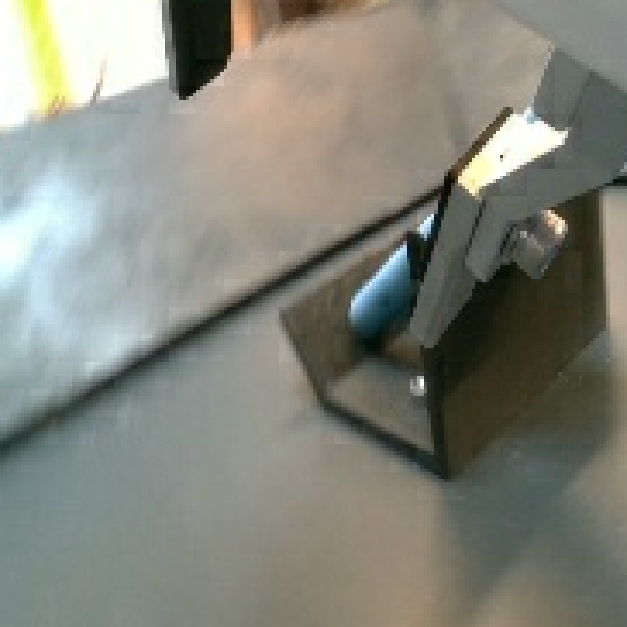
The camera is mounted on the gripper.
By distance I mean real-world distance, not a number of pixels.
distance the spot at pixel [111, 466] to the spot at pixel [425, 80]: 46 centimetres
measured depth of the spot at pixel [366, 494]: 22 centimetres
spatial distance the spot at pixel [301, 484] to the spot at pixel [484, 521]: 8 centimetres
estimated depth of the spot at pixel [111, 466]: 28 centimetres
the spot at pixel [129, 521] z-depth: 24 centimetres
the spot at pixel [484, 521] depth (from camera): 19 centimetres
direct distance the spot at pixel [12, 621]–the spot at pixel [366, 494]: 15 centimetres
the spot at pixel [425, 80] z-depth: 59 centimetres
